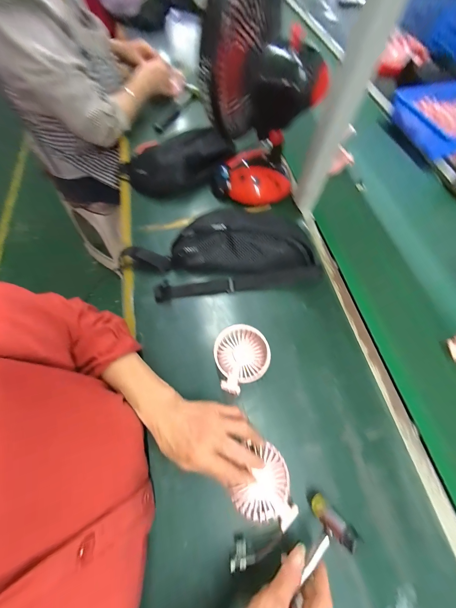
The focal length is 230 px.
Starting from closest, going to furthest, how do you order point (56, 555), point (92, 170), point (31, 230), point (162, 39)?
point (56, 555), point (92, 170), point (162, 39), point (31, 230)

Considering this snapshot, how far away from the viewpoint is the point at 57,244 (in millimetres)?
1347

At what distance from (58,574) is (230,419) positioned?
0.20 metres

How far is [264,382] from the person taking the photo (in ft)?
1.28

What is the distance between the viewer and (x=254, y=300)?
1.485 ft

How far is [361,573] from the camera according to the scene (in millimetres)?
289

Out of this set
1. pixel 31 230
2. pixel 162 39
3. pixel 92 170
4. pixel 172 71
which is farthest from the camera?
pixel 31 230

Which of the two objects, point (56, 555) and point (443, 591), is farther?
point (443, 591)

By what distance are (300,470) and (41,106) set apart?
968mm

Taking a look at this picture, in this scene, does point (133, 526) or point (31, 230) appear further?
point (31, 230)

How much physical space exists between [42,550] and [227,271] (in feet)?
1.32

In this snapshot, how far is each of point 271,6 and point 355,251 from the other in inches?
20.48

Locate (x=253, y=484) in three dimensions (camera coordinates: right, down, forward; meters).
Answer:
(0.033, 0.236, 0.301)

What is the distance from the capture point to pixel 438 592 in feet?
0.94

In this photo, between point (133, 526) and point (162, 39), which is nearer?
point (133, 526)

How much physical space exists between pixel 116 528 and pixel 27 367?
0.589 ft

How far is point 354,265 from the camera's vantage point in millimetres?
676

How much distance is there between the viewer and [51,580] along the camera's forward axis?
0.17m

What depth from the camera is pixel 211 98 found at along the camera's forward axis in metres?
0.36

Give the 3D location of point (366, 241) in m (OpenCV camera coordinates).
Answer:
(0.382, -0.172, 0.635)

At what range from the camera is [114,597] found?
213 mm

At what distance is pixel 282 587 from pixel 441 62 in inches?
49.23

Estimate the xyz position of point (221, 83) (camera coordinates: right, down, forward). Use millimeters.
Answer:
(-9, -322, 335)
